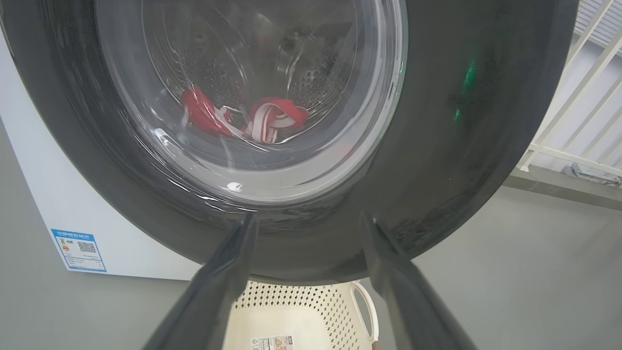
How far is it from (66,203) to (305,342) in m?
0.47

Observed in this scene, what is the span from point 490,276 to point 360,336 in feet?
1.90

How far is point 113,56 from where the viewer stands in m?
0.28

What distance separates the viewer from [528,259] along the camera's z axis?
2.879ft

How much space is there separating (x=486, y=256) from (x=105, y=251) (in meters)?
1.02

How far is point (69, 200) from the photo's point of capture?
0.38m

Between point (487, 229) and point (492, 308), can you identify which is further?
point (487, 229)

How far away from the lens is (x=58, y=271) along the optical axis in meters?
0.49

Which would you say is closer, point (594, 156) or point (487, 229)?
point (487, 229)

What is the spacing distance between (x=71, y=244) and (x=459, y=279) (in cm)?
90.6

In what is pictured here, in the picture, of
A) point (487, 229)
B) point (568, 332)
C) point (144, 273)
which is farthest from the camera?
point (487, 229)

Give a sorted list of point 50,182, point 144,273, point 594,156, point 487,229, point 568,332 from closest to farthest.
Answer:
1. point 50,182
2. point 144,273
3. point 568,332
4. point 487,229
5. point 594,156

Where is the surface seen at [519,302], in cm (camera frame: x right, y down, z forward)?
(58.5, 35.9, 71.3)

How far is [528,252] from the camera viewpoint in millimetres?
906

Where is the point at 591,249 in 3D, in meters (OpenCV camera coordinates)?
(1.136, 0.300, 1.013)

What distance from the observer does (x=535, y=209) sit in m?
1.16

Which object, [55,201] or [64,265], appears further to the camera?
[64,265]

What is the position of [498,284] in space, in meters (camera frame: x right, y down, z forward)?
(0.550, 0.322, 0.753)

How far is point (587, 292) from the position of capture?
0.81 metres

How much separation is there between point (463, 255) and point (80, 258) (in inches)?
38.67

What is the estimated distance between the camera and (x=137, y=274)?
1.632 feet

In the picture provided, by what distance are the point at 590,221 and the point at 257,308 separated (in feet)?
5.25

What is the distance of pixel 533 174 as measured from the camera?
1.25 meters
